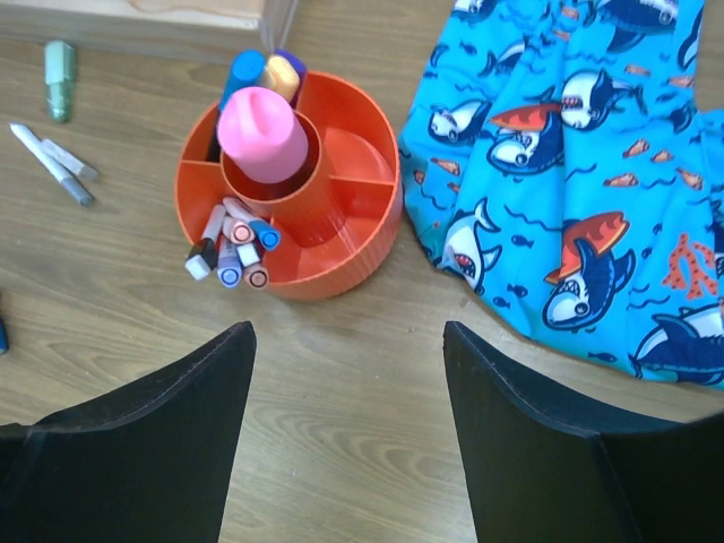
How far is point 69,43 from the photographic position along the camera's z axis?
0.45m

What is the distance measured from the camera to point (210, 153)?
30.5 cm

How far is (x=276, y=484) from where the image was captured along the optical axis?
336 millimetres

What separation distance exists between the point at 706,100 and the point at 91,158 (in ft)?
1.78

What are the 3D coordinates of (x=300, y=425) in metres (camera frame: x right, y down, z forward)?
(-0.050, 0.118, 0.343)

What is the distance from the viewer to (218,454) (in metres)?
0.11

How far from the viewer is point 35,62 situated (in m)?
0.45

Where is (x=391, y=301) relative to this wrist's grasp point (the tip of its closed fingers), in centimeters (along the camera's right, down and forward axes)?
(2.7, 0.2, 20.5)

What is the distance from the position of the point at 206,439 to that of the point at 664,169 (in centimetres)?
33.2

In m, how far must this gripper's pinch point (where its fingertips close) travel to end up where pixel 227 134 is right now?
0.14

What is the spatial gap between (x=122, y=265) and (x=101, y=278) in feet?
0.07

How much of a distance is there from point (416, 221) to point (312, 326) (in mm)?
117

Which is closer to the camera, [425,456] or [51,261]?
[425,456]

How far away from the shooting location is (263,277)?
23.4 cm

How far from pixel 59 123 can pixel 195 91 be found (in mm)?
143

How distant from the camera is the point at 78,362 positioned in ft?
1.24

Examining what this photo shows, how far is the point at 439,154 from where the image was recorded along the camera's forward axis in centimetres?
34.2

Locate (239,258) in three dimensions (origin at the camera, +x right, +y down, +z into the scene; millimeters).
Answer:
(-71, -9, 250)

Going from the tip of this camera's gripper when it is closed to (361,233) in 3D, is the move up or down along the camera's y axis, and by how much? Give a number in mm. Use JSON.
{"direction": "up", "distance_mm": 51}

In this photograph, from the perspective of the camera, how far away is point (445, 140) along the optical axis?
0.35 meters

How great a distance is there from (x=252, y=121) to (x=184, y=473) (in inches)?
6.95

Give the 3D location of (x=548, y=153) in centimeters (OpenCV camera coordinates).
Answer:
(13.5, -8.9, 32.5)

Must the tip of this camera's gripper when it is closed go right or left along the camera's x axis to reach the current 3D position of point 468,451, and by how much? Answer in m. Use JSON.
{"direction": "right", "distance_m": 0.033}

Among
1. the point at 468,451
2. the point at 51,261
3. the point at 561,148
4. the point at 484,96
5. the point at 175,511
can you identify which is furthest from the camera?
the point at 51,261

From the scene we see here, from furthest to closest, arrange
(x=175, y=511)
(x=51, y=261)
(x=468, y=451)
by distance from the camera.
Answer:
(x=51, y=261) → (x=468, y=451) → (x=175, y=511)

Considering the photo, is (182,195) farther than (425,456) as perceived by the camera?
No

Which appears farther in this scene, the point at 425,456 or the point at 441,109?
the point at 441,109
